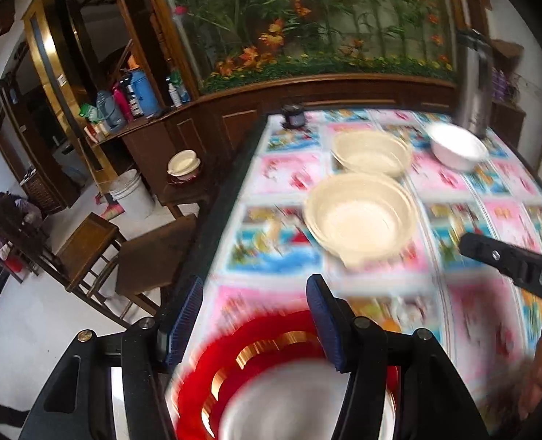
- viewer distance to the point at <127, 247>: 31 inches
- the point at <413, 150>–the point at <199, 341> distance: 20 inches
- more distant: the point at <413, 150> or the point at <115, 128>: The point at <115, 128>
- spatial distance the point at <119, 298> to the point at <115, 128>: 48 inches
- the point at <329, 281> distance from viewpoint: 10 inches
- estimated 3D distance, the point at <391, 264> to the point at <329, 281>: 3 inches
